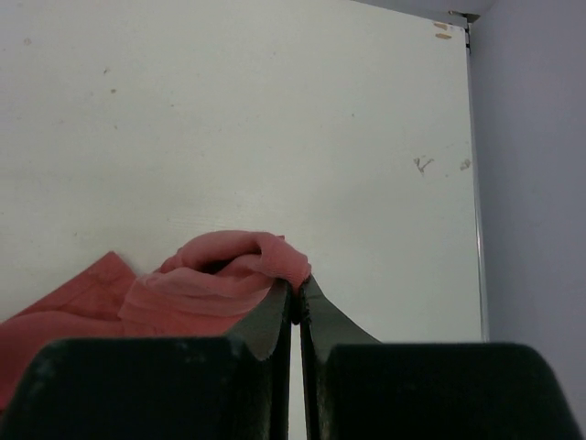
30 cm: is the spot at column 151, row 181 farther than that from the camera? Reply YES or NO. YES
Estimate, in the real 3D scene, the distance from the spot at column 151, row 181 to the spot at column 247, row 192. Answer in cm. 11.8 cm
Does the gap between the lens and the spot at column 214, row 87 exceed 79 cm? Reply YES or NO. NO
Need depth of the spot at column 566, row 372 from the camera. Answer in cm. 46.5 cm
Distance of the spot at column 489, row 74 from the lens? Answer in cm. 60.5 cm
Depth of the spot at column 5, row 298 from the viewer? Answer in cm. 38.3 cm
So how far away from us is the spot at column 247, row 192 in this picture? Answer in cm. 47.1 cm
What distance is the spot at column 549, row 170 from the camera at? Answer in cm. 50.0 cm
